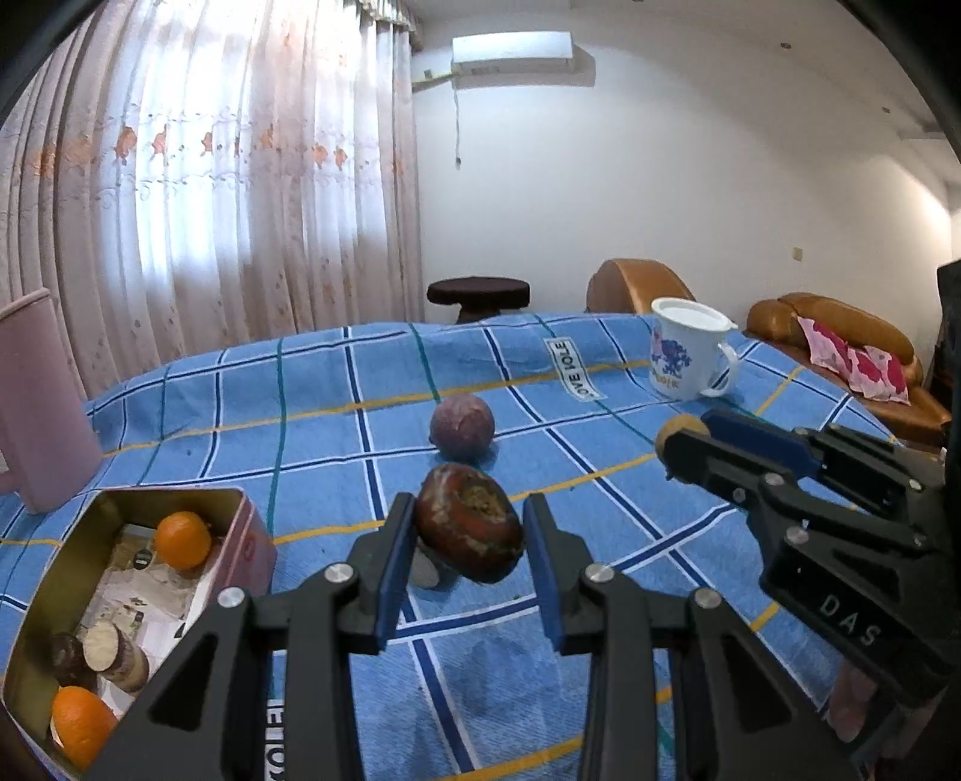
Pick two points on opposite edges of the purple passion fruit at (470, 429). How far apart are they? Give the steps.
Real size ≈ 4.9 cm
Endpoints: (430, 421), (494, 434)
Apparent size = √((494 − 430)² + (434 − 421)²) = 65 px
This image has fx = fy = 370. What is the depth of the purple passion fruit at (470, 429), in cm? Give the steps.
Distance = focal length × real size / apparent size = 370 × 4.9 / 65 = 27.9 cm
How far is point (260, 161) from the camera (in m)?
0.952
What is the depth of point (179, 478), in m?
0.250
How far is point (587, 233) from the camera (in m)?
2.171
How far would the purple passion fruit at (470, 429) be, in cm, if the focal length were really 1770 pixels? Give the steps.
Distance = focal length × real size / apparent size = 1770 × 4.9 / 65 = 133.4 cm
